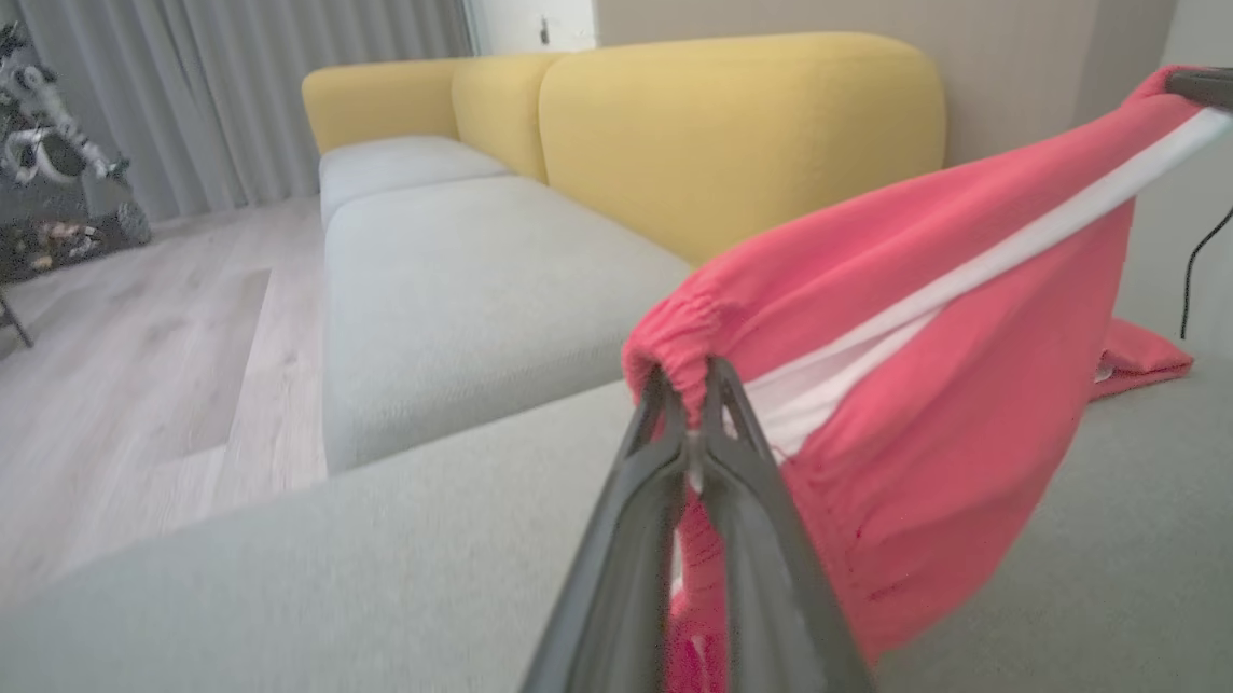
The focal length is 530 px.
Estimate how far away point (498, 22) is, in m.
2.621
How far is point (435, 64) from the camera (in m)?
2.474
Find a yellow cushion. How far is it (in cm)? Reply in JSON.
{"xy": [711, 136], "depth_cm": 83.2}
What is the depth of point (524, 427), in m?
0.467
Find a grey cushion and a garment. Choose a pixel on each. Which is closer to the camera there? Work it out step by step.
Grey cushion: at (496, 287), depth ≈ 76.7 cm
Garment: at (902, 317), depth ≈ 14.8 cm
Depths: 14.8 < 76.7
Closer to the camera: garment
